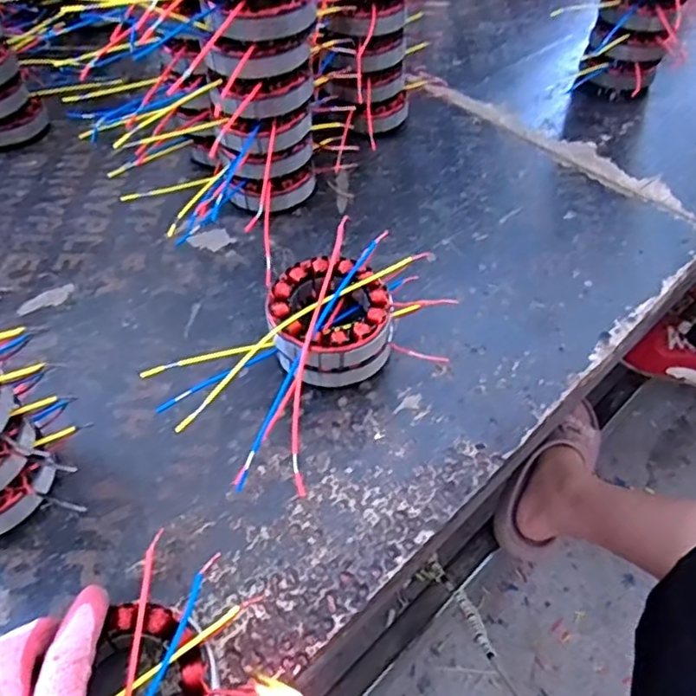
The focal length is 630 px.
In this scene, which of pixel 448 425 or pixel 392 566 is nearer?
pixel 392 566

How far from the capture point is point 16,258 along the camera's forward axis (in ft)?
1.828

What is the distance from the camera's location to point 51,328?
1.648 feet

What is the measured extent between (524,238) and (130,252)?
356mm

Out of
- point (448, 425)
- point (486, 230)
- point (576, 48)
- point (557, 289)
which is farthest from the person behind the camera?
point (576, 48)

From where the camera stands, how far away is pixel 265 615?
0.359m

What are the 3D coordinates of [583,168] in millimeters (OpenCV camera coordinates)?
(239, -182, 635)

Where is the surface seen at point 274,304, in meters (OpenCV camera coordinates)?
(-0.051, -0.030, 0.435)

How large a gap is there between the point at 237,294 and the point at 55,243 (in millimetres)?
185

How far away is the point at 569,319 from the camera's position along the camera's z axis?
50.3cm

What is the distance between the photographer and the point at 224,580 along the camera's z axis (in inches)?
14.66

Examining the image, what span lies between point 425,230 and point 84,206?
12.94 inches

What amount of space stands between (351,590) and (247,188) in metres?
0.367

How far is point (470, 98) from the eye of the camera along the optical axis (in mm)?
724

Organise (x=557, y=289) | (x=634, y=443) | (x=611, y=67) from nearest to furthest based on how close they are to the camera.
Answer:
(x=557, y=289), (x=611, y=67), (x=634, y=443)

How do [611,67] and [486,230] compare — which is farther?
[611,67]

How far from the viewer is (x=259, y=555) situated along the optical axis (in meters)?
0.383

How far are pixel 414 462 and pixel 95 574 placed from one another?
0.209 metres

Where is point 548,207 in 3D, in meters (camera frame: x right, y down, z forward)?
(0.190, -0.134, 0.595)

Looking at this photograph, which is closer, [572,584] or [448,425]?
[448,425]

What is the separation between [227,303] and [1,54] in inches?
14.04

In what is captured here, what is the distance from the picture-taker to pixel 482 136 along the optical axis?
67.1 centimetres

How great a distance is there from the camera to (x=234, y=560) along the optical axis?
1.247 ft
